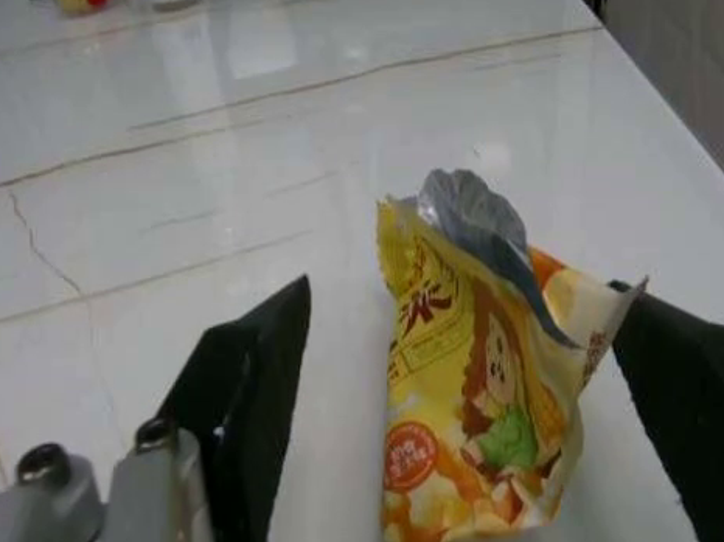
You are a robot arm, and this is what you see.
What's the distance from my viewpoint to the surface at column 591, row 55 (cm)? 32.1 centimeters from the camera.
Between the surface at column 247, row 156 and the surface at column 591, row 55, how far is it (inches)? Around 8.8 inches.
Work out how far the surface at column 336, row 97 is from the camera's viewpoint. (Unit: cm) The camera is 33.2 centimeters from the surface at column 336, row 97.
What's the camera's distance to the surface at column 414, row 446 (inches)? Estimated at 5.1 inches.
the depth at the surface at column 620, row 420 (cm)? I'd estimate 14.0 centimeters.
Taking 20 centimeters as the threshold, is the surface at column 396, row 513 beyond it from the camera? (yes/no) No.
